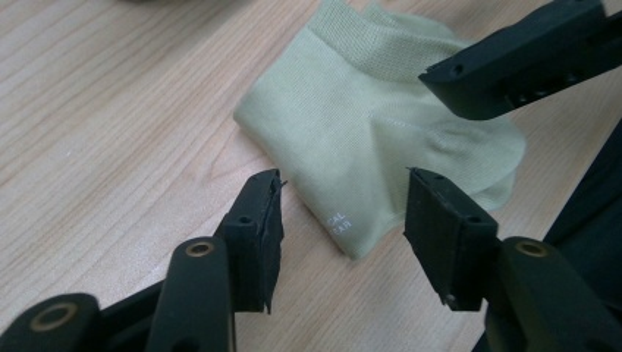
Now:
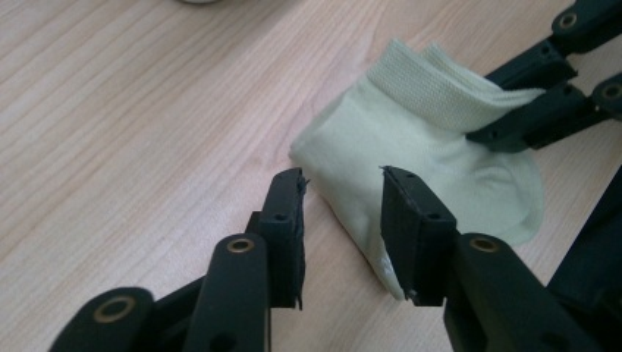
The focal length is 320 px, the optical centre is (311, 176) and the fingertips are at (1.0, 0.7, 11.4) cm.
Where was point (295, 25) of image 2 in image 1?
[241, 28]
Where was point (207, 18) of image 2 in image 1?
[144, 16]
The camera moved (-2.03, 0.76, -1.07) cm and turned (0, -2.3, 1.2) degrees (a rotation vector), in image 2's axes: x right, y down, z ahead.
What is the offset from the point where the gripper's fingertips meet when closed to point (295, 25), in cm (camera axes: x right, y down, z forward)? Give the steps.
Same point in image 1: (241, 28)
Lens distortion: small
With the camera's turn undone = (241, 28) rotated by (0, 2.3, -1.2) degrees = (251, 31)
Parallax in x = 251 - 295 = -44 px
Pixels from centre = 251 - 311 = -60 px
Depth = (focal length * move right - pixels from centre * move ahead) / parallax = (320 * (-2.03) - (-60) * (-1.07)) / (-44) = (-649.6 - 64.2) / (-44) = -713.8 / (-44) = 16.2 cm
Right of the camera = (x - centre x) * depth / focal length = (295 - 311) * 16.2 / 320 = -0.8 cm
Down from the camera = (y - centre y) * depth / focal length = (25 - 176) * 16.2 / 320 = -7.6 cm
Offset = (right, down, depth) - fingertips = (-0.8, -7.6, 16.2) - (1.0, 0.7, 11.4) = (-1.8, -8.3, 4.8) cm
Between the fingers? no
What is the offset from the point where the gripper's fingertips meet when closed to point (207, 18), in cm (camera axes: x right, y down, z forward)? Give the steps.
Same point in image 1: (144, 16)
Lens distortion: small
With the camera's turn undone = (144, 16) rotated by (0, 2.3, -1.2) degrees = (157, 23)
Parallax in x = 157 - 207 = -50 px
Pixels from centre = 157 - 311 = -154 px
Depth = (focal length * move right - pixels from centre * move ahead) / parallax = (320 * (-2.03) - (-154) * (-1.07)) / (-50) = (-649.6 - 164.78) / (-50) = -814.38 / (-50) = 16.3 cm
Right of the camera = (x - centre x) * depth / focal length = (207 - 311) * 16.3 / 320 = -5.3 cm
Down from the camera = (y - centre y) * depth / focal length = (18 - 176) * 16.3 / 320 = -8.0 cm
Offset = (right, down, depth) - fingertips = (-5.3, -8.0, 16.3) - (1.0, 0.7, 11.4) = (-6.3, -8.7, 4.9) cm
Between the fingers? no
